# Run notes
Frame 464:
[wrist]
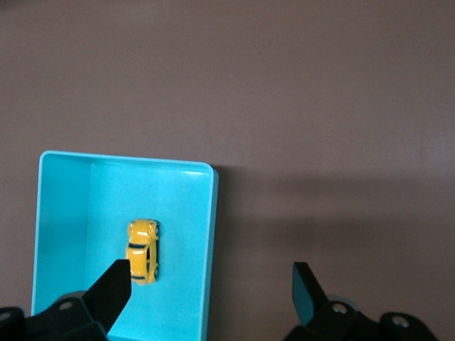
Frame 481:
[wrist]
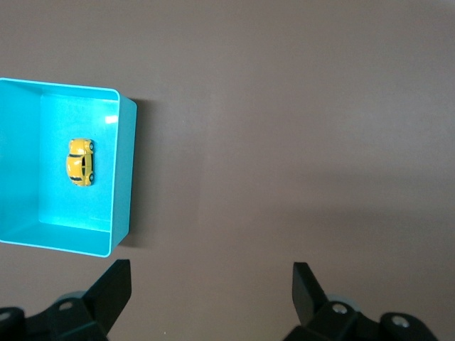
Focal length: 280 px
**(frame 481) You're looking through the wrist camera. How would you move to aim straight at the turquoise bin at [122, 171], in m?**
0.203 left and 0.033 up

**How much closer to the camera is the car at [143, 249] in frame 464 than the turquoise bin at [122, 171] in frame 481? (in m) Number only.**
0.121

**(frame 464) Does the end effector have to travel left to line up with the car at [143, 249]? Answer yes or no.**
yes

